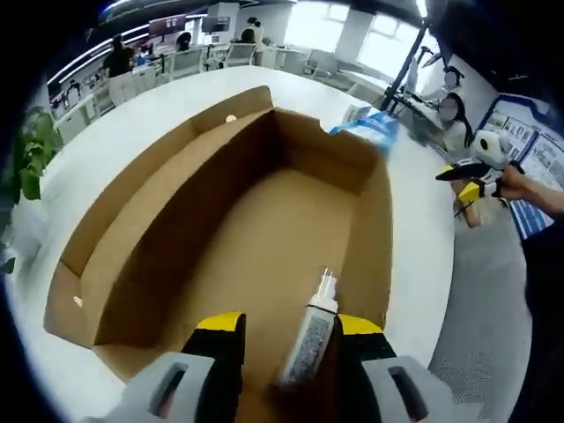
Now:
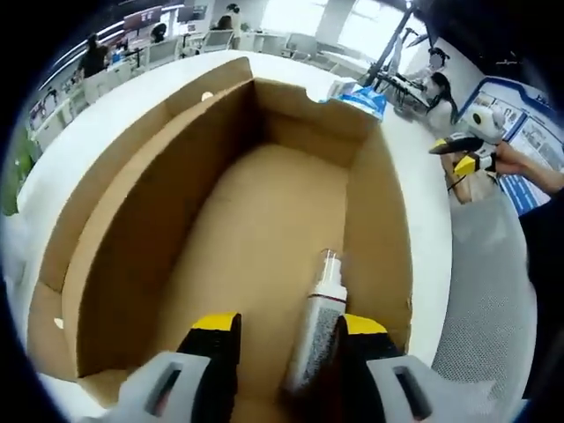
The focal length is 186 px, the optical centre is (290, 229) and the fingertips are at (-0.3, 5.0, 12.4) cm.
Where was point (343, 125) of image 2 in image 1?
[352, 155]
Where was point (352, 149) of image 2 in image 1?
[361, 177]
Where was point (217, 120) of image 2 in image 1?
[240, 145]
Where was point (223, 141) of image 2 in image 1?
[245, 164]
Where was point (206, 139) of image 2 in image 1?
[231, 164]
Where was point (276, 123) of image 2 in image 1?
[293, 150]
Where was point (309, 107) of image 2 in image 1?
[322, 136]
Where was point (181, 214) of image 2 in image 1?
[202, 228]
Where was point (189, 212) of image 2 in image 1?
[208, 227]
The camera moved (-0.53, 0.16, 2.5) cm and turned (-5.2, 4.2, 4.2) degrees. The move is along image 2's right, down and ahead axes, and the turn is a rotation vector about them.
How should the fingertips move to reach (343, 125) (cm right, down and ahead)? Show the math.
Same point in image 1: (352, 155)
Lens distortion: too large to triangulate
Depth ≈ 18.5 cm
Right of the camera ≈ 6.2 cm
Down from the camera ≈ -12.0 cm
From the fingertips = (right, down, depth) - fingertips = (6.2, -12.0, 18.5) - (-0.3, 5.0, 12.4) = (6.5, -17.0, 6.1) cm
Between the fingers? no
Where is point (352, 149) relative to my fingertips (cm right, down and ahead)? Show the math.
Same point in image 1: (361, 177)
Lens distortion: too large to triangulate
Depth ≈ 21.0 cm
Right of the camera ≈ 7.8 cm
Down from the camera ≈ -10.1 cm
From the fingertips = (right, down, depth) - fingertips = (7.8, -10.1, 21.0) - (-0.3, 5.0, 12.4) = (8.1, -15.1, 8.6) cm
Between the fingers? no
